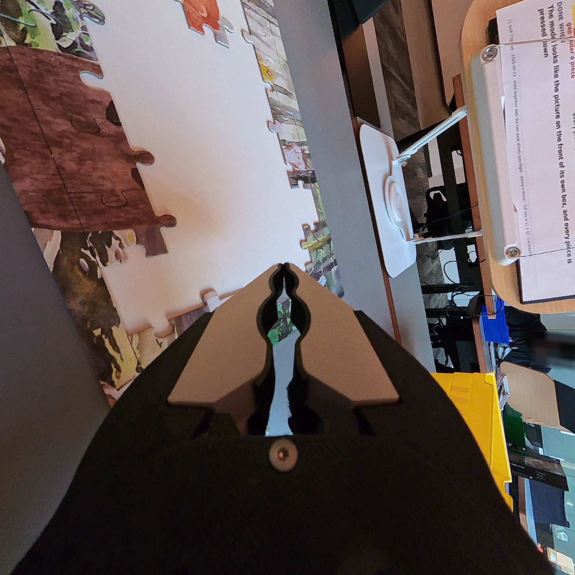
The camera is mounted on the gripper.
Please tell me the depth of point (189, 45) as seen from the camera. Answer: 154 millimetres
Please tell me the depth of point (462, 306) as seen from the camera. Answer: 1507 millimetres
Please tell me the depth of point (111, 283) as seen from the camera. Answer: 114 millimetres
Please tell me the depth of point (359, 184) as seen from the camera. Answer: 321 millimetres
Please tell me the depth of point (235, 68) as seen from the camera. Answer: 181 millimetres
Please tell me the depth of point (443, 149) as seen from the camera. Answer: 1271 millimetres
